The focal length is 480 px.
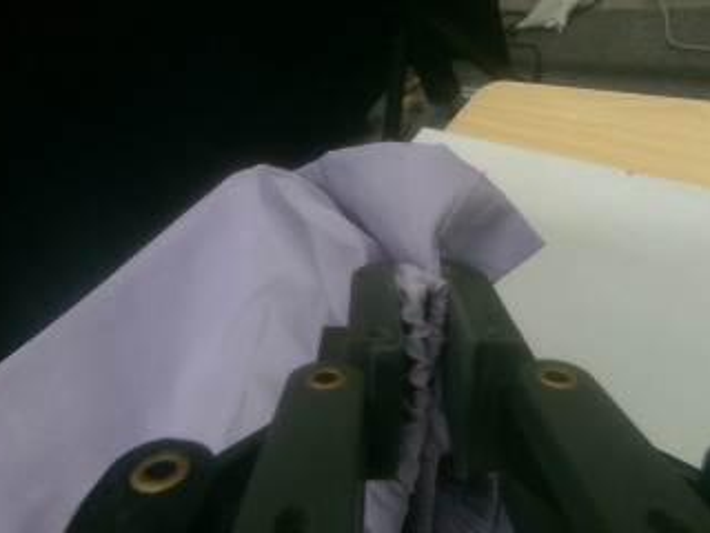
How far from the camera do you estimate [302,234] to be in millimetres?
159

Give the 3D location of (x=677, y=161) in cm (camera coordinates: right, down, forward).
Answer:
(23.8, -7.8, 34.5)

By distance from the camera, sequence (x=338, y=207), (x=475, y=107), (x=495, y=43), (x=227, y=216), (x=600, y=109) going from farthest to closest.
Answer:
(x=495, y=43), (x=475, y=107), (x=600, y=109), (x=227, y=216), (x=338, y=207)

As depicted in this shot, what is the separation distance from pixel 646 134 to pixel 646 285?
15.4 centimetres

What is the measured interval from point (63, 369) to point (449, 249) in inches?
5.94

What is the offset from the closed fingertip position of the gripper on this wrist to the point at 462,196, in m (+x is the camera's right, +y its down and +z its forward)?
(0.013, -0.024, 0.005)

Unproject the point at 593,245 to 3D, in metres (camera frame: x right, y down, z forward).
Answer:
(0.160, -0.014, 0.317)

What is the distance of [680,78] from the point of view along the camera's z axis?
1.20 metres

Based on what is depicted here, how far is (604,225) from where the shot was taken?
0.32 metres

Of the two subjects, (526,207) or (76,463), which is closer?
(76,463)

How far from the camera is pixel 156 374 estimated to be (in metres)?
0.17

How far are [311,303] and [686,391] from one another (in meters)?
0.22

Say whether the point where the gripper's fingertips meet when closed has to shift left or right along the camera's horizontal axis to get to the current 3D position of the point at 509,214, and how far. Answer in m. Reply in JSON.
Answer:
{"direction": "right", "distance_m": 0.027}

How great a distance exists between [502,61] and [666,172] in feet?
3.78

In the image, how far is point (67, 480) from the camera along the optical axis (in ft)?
0.51

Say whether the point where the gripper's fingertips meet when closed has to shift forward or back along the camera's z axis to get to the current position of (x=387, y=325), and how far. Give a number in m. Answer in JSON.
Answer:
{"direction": "back", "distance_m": 0.031}

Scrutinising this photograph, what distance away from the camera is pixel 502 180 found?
1.269 ft

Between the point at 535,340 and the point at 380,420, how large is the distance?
0.25 m

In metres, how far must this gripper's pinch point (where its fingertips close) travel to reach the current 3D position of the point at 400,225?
0.02

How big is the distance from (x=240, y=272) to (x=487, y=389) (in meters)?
0.11

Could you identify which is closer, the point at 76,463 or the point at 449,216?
the point at 449,216

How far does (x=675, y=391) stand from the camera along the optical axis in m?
0.25

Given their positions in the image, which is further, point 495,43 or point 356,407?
point 495,43

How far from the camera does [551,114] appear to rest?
0.43 m

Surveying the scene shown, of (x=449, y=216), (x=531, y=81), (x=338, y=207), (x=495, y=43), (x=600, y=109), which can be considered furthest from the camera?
(x=531, y=81)

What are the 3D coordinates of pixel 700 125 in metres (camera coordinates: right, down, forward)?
(0.262, -0.107, 0.354)

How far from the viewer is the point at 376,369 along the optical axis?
0.07m
